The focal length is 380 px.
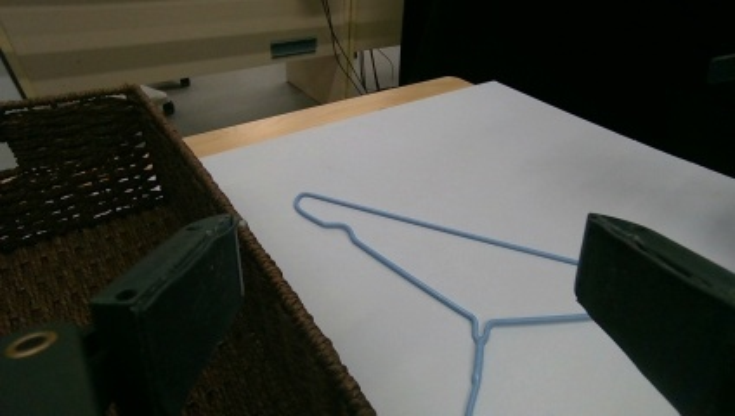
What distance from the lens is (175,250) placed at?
73mm

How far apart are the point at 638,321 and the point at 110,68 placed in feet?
4.959

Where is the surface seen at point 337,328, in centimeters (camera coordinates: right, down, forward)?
(-2.3, 8.9, 27.9)

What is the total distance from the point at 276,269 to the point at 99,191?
0.857 ft

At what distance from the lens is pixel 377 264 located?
1.091 ft

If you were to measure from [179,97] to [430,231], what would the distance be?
6.279ft

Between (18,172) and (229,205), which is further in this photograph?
(18,172)

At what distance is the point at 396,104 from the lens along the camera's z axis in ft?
2.090

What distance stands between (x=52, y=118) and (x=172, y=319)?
311mm

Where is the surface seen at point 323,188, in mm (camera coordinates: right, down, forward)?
(-49, -22, 414)

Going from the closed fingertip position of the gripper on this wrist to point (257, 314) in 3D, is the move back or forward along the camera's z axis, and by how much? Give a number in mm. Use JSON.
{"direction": "forward", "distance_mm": 90}

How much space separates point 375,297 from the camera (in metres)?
0.304

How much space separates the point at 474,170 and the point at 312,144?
0.207 m

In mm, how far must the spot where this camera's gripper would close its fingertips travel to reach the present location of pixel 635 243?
59

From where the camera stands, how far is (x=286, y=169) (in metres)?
0.436

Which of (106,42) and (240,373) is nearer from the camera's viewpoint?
(240,373)

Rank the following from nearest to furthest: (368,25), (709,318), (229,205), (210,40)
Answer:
(709,318)
(229,205)
(210,40)
(368,25)

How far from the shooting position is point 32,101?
270 mm

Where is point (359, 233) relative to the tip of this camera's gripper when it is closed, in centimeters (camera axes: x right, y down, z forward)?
(-1.8, 1.6, 24.9)

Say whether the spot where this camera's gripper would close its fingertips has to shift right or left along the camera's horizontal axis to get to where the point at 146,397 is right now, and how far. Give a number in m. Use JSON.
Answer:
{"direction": "left", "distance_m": 0.045}

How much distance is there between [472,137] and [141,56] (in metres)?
1.216

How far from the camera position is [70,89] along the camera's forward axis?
1.165 m

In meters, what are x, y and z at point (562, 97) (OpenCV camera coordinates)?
(0.526, -0.299, 1.012)

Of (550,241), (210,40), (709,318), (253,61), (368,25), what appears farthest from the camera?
(368,25)

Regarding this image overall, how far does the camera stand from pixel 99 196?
32.8cm

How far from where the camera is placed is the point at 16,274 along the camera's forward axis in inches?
11.26

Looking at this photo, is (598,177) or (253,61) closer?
(598,177)
